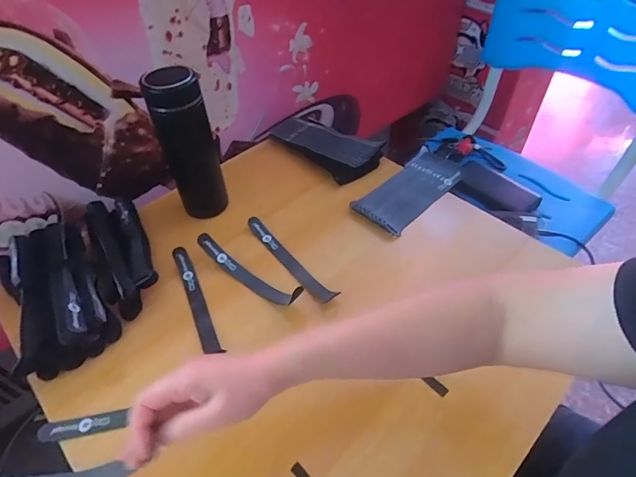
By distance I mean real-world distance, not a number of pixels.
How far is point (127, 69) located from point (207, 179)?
22.1cm

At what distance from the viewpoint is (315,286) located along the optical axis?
529mm

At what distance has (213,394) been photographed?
1.031ft

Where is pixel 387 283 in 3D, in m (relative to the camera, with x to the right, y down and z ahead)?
(0.092, 0.060, 0.538)

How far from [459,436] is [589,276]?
22.7 cm

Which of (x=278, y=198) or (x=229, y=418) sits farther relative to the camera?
(x=278, y=198)

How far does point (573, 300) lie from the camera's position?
29.4cm

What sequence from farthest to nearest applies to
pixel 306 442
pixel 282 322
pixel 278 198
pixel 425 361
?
pixel 278 198, pixel 282 322, pixel 306 442, pixel 425 361

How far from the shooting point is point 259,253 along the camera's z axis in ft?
1.92

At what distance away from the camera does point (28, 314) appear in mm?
478

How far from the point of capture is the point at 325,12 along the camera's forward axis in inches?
34.96

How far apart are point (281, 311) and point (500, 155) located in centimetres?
74.3

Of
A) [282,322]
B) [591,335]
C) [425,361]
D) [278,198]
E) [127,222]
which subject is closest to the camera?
[591,335]

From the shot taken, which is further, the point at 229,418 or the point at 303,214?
the point at 303,214

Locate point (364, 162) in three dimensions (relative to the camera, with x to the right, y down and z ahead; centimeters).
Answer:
(8.0, -13.1, 69.8)

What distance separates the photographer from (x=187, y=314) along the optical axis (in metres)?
0.52

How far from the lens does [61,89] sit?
22.25 inches

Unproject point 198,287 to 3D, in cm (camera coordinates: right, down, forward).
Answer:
(-16.1, 6.6, 54.1)

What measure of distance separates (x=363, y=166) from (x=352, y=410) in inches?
16.24

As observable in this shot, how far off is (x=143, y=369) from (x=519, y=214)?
681mm

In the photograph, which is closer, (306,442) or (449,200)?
(306,442)

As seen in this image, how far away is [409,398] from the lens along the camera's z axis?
44.5 cm

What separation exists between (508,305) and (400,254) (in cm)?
23.0
